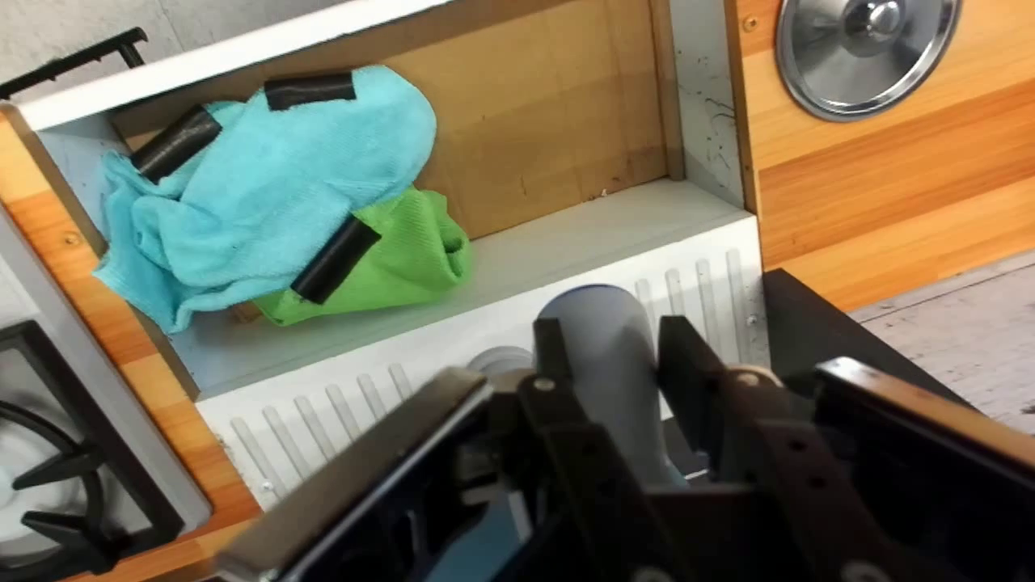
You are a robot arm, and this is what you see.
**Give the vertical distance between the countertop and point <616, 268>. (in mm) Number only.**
0

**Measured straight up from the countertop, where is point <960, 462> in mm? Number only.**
227

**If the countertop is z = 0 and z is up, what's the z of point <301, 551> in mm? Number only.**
230

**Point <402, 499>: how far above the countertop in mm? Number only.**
214

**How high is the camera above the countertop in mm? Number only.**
293

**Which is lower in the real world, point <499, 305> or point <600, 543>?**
point <499, 305>

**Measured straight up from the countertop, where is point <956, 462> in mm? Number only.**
226

